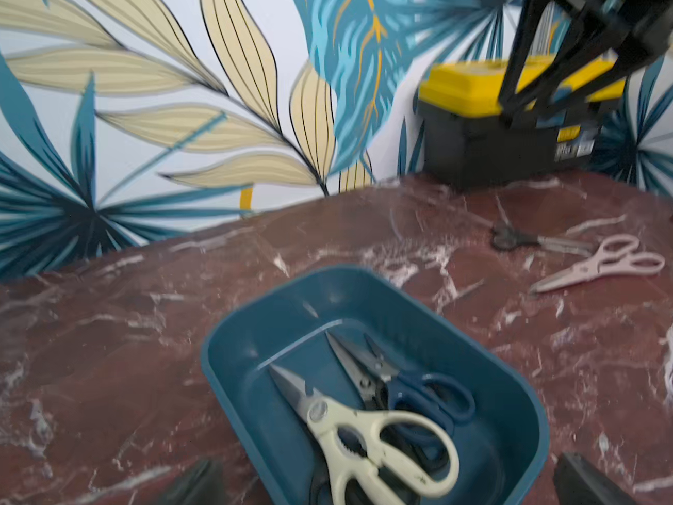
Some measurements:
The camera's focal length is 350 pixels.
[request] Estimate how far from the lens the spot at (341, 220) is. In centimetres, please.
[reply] 57.4cm
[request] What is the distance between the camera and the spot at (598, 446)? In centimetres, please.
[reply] 23.5cm
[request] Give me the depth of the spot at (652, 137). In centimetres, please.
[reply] 58.8cm
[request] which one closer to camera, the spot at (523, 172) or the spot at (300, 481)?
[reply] the spot at (300, 481)
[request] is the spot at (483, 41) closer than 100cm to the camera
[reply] yes
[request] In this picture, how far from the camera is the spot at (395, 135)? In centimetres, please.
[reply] 71.5cm
